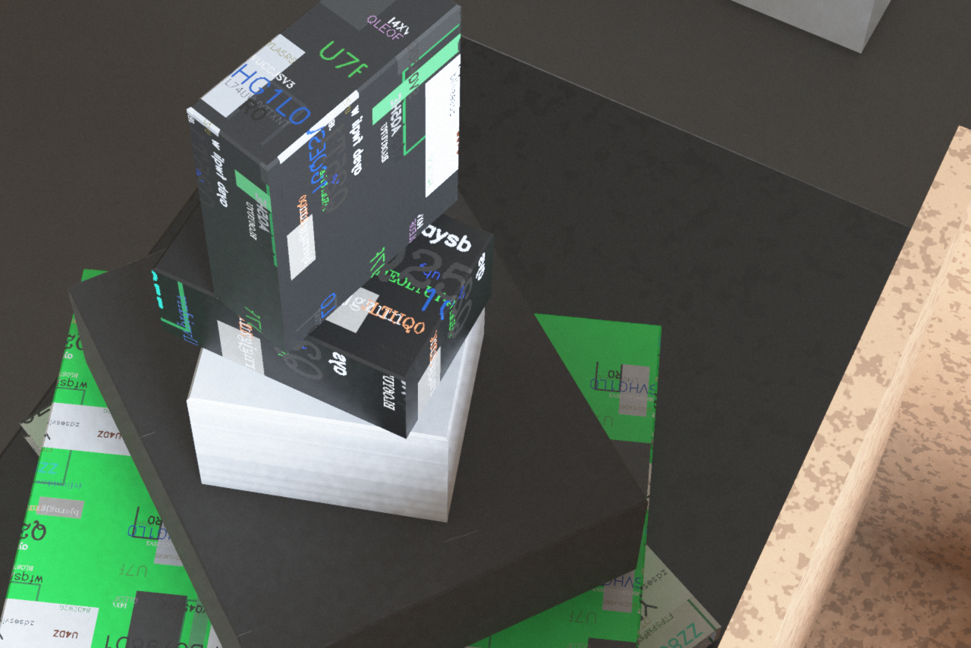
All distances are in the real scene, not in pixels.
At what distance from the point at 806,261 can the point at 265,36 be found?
4.215 feet

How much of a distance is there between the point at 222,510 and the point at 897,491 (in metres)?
0.230

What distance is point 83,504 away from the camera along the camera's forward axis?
29.44 inches

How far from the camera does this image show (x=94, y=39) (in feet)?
6.785

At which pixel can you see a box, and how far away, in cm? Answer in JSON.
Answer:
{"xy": [327, 157], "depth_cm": 56.8}

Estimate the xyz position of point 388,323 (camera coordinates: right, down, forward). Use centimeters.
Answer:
(-2.7, 0.0, 62.7)

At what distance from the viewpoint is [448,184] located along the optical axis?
637mm

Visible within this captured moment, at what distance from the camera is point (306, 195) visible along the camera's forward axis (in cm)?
57.1

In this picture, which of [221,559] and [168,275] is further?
[221,559]

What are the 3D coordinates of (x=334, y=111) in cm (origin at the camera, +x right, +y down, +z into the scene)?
(-3.8, -5.3, 55.6)

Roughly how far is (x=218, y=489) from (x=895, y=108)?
144.6cm

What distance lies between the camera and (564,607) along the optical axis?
73.2 centimetres

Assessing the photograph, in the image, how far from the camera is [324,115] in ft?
1.822

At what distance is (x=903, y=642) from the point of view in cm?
76.9

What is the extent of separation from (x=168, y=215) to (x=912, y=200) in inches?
25.94

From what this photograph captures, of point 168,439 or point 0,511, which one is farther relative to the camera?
point 0,511

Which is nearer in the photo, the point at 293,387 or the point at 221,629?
the point at 293,387

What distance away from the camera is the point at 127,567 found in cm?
73.6
